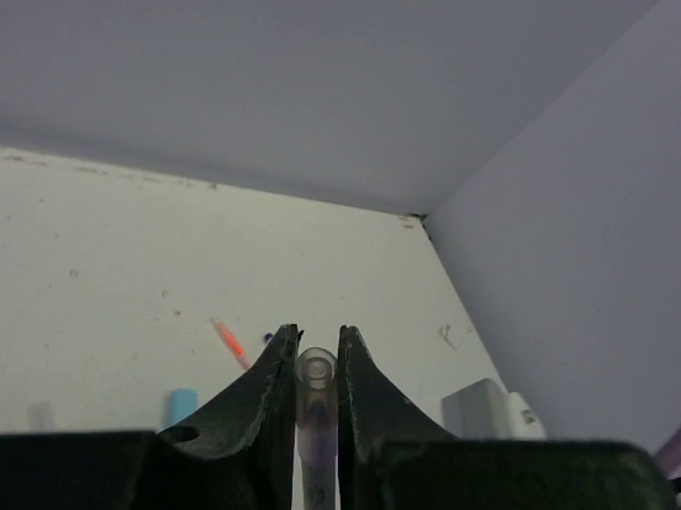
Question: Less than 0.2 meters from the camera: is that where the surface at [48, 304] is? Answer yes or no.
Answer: no

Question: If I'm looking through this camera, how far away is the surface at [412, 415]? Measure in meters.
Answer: Approximately 0.082 meters.

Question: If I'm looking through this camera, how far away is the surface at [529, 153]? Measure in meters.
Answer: Approximately 0.862 meters.

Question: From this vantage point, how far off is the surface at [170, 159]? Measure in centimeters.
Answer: Roughly 64.8 centimeters from the viewpoint.

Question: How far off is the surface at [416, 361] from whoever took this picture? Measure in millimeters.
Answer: 706 millimeters.

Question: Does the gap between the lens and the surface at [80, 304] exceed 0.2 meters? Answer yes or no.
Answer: yes

